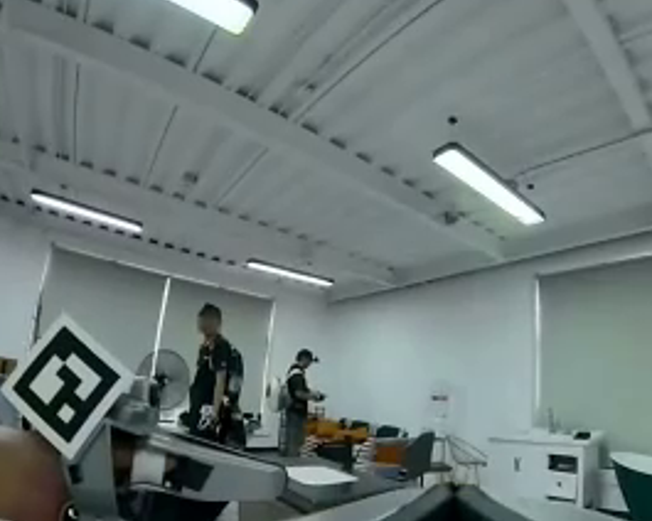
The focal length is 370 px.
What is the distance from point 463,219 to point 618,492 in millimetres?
2871

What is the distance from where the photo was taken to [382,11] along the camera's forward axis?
164.4cm

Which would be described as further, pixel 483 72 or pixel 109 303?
pixel 109 303

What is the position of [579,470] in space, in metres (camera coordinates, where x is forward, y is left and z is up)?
(2.108, -1.862, -1.630)

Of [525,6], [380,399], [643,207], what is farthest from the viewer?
[380,399]

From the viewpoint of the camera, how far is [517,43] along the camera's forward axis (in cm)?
157.4

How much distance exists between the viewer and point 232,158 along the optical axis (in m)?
3.13

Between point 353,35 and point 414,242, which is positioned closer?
point 353,35

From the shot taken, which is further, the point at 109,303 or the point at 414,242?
the point at 109,303

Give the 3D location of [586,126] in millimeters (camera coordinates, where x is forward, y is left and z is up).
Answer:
(1895, -1540, 905)

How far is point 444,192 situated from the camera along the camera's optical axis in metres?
3.03

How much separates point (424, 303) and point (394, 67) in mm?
3396

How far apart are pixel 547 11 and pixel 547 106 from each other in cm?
65.3

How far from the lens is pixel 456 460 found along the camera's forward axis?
10.881ft

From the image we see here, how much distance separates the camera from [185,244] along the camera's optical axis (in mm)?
5256

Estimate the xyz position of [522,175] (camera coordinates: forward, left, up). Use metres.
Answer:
(2.358, -1.336, 0.641)

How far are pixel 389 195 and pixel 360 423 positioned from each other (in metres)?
3.73

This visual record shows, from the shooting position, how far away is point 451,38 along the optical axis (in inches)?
66.02

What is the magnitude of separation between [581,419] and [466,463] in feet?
4.11

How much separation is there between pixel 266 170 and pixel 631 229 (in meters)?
3.19

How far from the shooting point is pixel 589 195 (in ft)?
8.28

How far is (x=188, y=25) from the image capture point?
193.3cm

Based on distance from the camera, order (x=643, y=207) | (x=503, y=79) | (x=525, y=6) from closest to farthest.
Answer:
(x=525, y=6)
(x=503, y=79)
(x=643, y=207)
